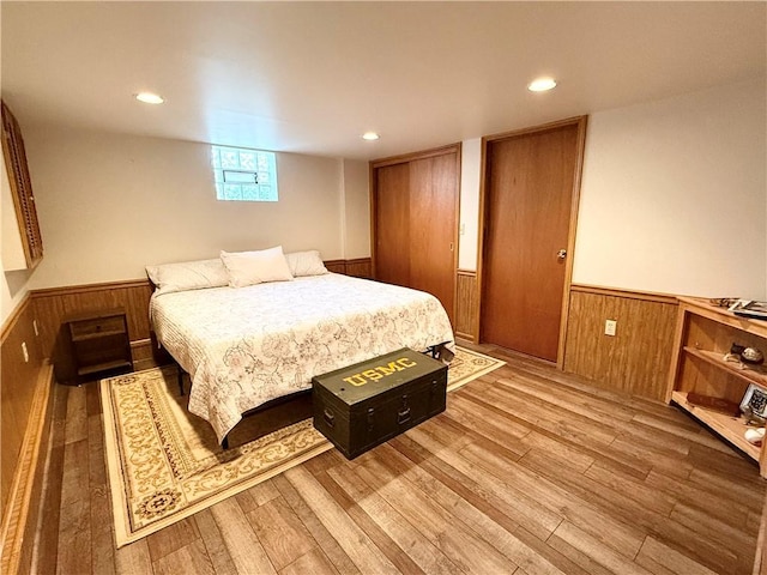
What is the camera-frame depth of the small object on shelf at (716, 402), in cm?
221.1
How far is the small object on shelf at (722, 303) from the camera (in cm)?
210.4
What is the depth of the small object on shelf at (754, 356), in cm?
199.2
